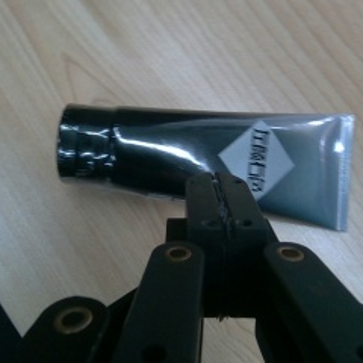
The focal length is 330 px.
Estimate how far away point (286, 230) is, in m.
0.174
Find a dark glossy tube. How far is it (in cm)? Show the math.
Location: (168, 154)
Edge pixels: (56, 151), (349, 173)
Apparent span = √((349 − 56)² + (173 − 151)²) = 294 px
Actual span ≈ 14.2 cm
Distance = focal length × actual span ÷ apparent span = 330 × 14.2 ÷ 294 = 15.9 cm
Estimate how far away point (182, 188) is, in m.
0.151
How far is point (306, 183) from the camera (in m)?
0.162
